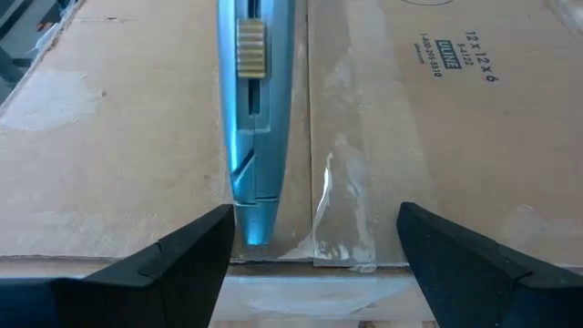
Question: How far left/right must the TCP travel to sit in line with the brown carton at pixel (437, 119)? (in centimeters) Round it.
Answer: 6 cm to the right

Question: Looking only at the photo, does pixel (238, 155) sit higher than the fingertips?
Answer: yes

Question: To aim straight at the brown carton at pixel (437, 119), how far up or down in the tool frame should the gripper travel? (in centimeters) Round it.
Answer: 3 cm up

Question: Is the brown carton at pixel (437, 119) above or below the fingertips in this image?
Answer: above

